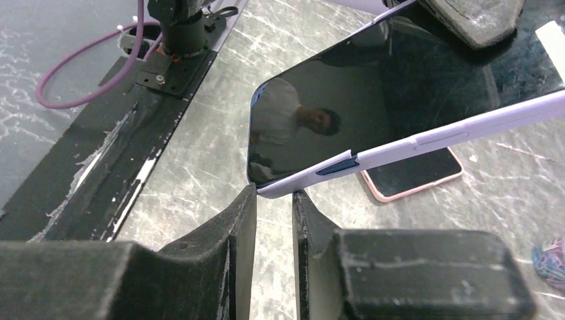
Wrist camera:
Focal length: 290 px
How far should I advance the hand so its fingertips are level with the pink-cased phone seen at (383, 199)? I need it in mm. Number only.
117

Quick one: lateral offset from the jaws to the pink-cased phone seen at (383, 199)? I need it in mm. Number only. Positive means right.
128

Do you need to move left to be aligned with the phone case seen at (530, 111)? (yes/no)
No

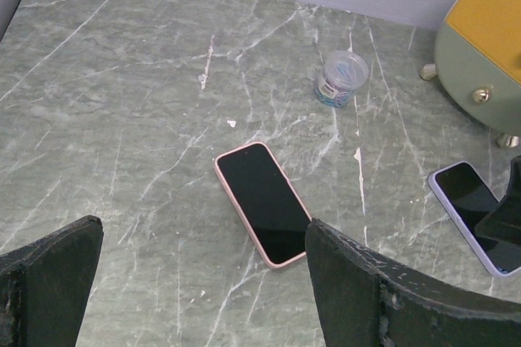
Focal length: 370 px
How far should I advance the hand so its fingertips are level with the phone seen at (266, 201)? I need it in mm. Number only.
174

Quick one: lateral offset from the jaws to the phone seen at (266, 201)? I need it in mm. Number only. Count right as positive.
63

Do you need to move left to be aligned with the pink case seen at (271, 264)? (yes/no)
No

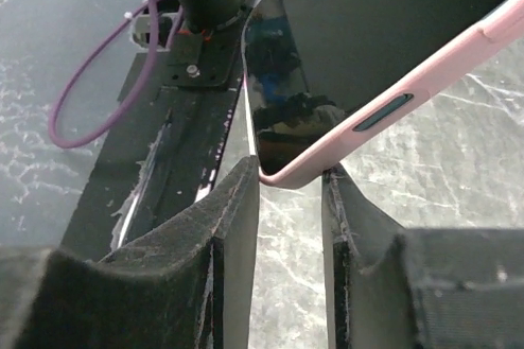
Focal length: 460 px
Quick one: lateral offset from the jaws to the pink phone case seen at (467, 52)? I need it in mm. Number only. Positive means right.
39

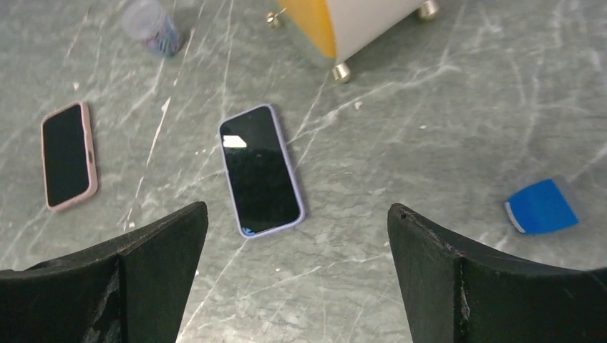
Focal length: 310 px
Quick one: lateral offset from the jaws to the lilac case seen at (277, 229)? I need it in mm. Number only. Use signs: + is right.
-29

